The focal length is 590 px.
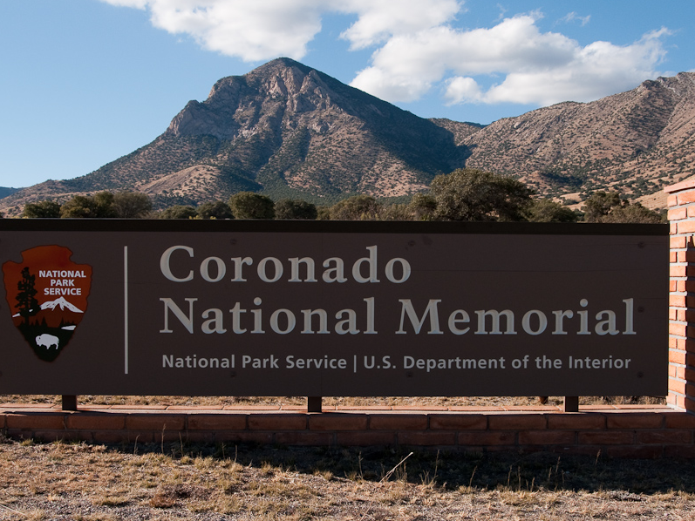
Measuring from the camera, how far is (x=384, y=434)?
4.66 m

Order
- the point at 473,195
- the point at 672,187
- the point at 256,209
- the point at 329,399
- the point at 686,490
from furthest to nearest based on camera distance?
the point at 256,209
the point at 473,195
the point at 329,399
the point at 672,187
the point at 686,490

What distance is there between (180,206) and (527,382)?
73.6 m

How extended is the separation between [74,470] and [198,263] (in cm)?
174

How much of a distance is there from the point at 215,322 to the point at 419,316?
5.41ft

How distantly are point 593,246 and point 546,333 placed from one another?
0.81 metres

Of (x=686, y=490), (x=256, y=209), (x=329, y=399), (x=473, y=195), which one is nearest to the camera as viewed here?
(x=686, y=490)

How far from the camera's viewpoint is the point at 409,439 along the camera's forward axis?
4649 mm

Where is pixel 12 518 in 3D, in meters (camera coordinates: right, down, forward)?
(-1.91, 1.48, 3.35)

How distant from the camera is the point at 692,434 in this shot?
15.2 ft

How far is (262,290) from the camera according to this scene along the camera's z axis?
4.75m

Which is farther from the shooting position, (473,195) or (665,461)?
(473,195)

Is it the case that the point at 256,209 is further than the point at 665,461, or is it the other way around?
the point at 256,209

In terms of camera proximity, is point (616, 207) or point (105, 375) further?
point (616, 207)

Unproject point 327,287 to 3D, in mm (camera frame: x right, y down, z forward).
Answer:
(-164, 217, 4754)

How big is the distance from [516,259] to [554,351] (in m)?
0.80

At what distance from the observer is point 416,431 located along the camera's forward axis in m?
4.66

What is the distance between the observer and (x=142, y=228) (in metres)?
4.75

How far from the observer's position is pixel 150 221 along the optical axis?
15.1ft

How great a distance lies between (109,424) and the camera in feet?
15.3

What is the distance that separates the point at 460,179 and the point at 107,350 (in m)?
52.7

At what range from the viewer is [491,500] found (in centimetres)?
381

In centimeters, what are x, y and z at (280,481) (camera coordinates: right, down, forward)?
(-46, 151, 400)
